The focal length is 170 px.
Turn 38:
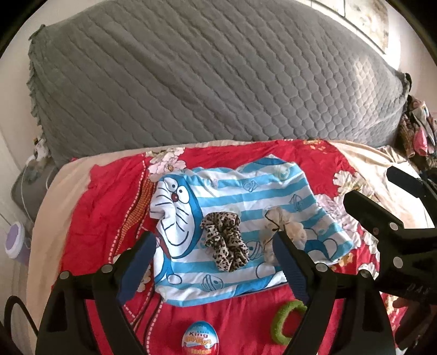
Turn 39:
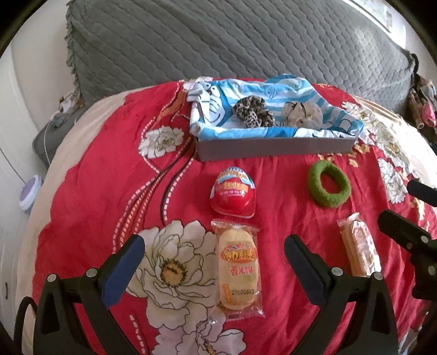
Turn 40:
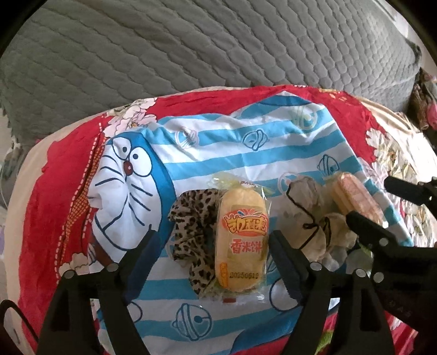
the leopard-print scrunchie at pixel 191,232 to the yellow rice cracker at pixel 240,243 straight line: 4.8 centimetres.
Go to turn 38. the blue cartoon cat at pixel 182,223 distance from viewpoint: 30.9 centimetres.
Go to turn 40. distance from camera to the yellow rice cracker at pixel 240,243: 11.2 centimetres.
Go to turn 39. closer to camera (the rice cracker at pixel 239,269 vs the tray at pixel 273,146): The rice cracker.
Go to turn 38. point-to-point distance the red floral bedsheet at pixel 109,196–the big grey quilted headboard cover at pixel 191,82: 37.4 centimetres.
